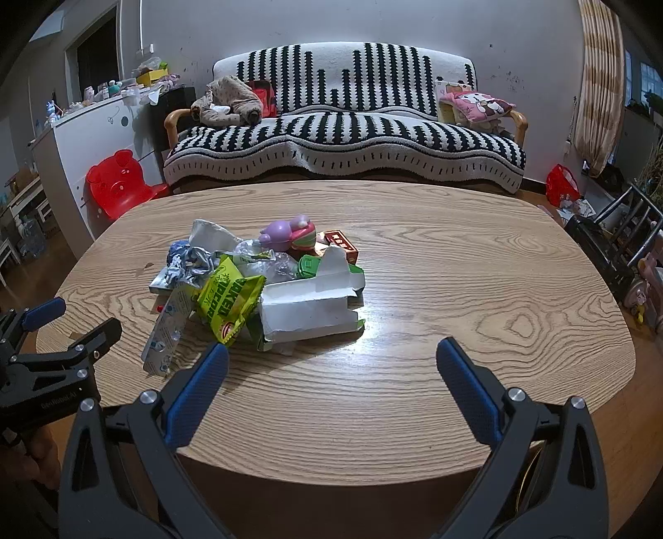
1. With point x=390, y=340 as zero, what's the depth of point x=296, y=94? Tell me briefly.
Seen from the camera, point x=296, y=94 lies further off than point x=390, y=340 by about 0.895 m.
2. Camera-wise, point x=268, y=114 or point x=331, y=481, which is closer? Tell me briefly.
The nearer to the camera, of point x=268, y=114 and point x=331, y=481, is point x=331, y=481.
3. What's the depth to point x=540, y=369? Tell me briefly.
Measured from the camera, point x=540, y=369 is 0.204 m away.
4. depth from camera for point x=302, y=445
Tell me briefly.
The estimated depth of point x=302, y=445 from the camera is 0.178 m.
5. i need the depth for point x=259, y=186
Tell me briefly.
Relative to the camera, point x=259, y=186 sits at a depth of 0.539 m.
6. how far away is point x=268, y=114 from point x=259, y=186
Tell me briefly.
In the real scene, point x=259, y=186 and point x=268, y=114 are separated by 0.818 m, point to point.
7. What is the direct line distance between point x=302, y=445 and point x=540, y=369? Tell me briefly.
Point x=540, y=369 lies at a distance from point x=302, y=445 of about 0.271 m.
